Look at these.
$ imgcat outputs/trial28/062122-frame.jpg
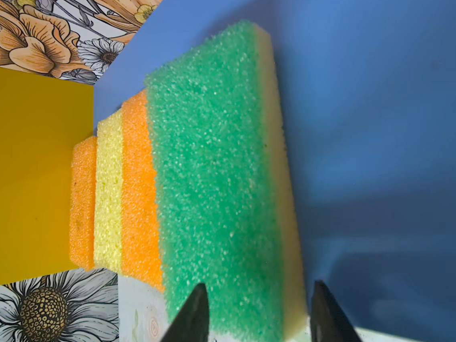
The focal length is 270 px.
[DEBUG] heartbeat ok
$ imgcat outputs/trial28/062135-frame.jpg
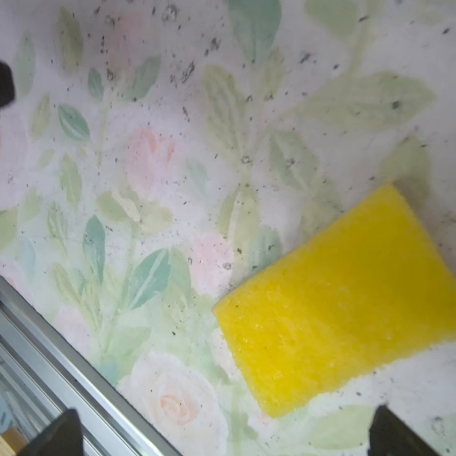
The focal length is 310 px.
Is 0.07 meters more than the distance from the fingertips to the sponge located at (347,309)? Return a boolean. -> False
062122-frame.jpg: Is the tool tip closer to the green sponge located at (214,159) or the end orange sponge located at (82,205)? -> The hand is nearer to either the green sponge located at (214,159) or the end orange sponge located at (82,205), and that one is the green sponge.
